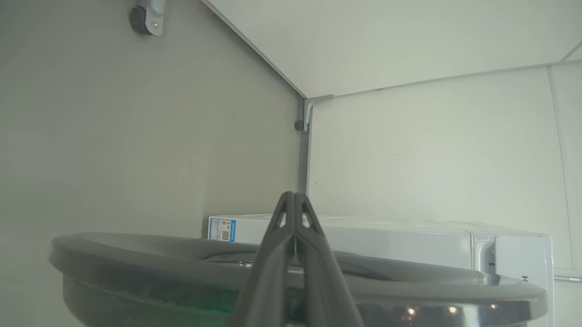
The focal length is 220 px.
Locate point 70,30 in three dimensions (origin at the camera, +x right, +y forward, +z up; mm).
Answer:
(-398, 366, 260)

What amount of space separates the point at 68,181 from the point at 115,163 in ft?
0.273

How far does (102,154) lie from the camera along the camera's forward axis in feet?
1.383

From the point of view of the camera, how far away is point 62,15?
0.356 m

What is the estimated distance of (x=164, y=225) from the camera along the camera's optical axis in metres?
0.531

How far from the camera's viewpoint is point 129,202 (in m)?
0.464

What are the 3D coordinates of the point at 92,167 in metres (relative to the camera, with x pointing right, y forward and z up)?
(-0.383, 0.408, 0.014)

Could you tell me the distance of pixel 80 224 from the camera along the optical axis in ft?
1.271

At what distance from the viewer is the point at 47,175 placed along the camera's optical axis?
1.154 ft

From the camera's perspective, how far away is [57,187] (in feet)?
1.190

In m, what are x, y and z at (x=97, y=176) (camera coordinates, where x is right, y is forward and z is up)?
(-0.379, 0.416, -0.002)

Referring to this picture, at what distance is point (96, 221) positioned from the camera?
40.9cm

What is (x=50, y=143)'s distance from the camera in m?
0.356

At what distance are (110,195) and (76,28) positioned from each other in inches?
12.28

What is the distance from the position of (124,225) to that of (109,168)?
123 millimetres
